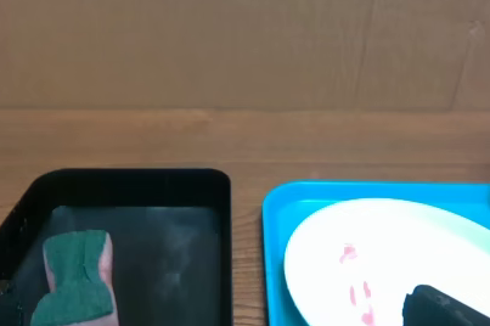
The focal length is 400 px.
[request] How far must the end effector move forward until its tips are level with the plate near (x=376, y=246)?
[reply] About 8.0 inches
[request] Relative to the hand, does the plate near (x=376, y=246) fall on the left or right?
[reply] Right
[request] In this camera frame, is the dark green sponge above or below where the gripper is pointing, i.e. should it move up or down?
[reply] Down
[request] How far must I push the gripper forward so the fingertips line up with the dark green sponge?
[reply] About 4.9 inches
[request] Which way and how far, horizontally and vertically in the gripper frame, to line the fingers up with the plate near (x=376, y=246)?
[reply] Right by 5.5 inches / down by 5.6 inches
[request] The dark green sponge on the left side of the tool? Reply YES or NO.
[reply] YES
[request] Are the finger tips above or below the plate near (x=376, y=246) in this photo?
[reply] Below
